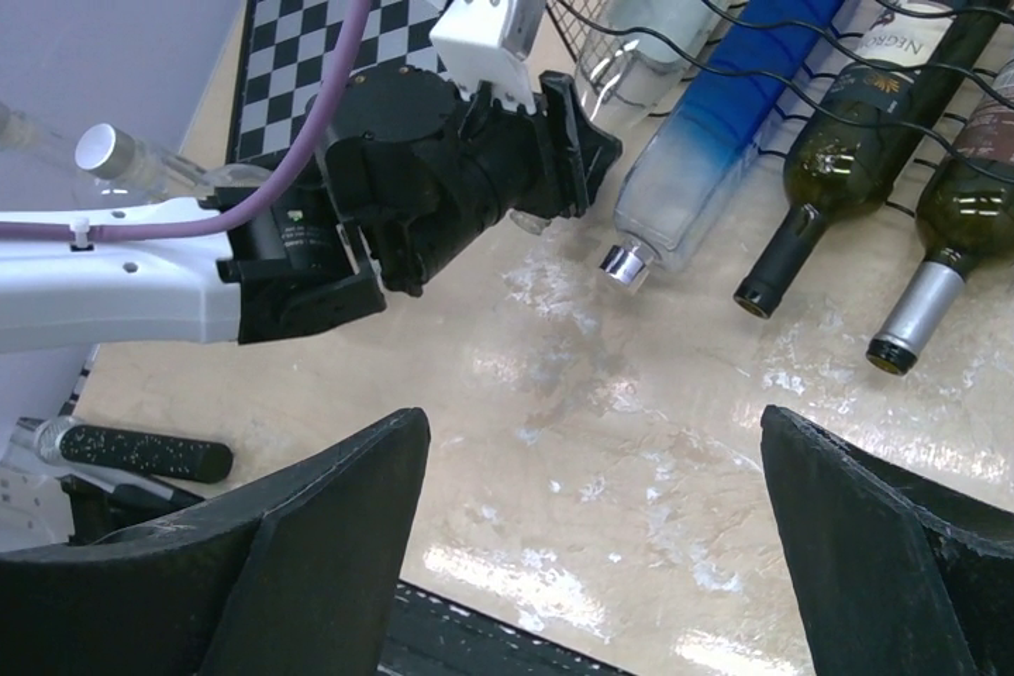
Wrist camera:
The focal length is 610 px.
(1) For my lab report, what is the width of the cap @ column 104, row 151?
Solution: I'd put it at 33 mm.
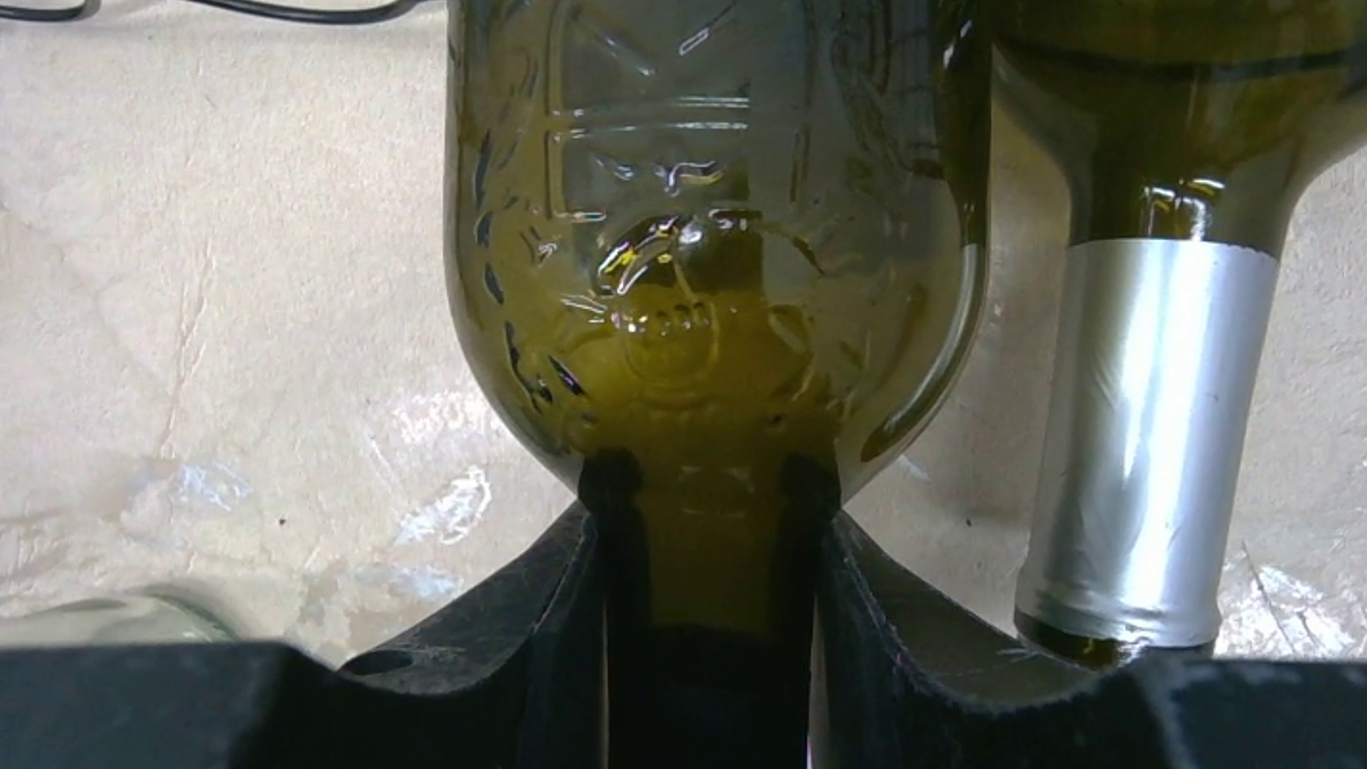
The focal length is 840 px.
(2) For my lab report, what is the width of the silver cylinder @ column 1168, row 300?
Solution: I'd put it at 27 mm.
